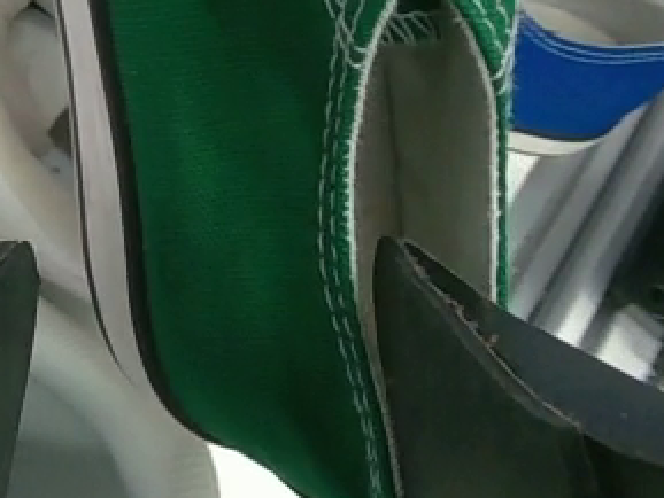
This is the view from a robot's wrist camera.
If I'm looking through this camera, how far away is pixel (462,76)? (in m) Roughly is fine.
0.12 m.
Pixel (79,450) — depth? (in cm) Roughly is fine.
21 cm.
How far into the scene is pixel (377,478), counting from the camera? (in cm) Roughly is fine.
14 cm.
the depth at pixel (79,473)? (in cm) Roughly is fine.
21 cm.
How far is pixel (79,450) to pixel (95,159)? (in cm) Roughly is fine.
10 cm.
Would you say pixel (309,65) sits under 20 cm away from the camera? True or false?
True.
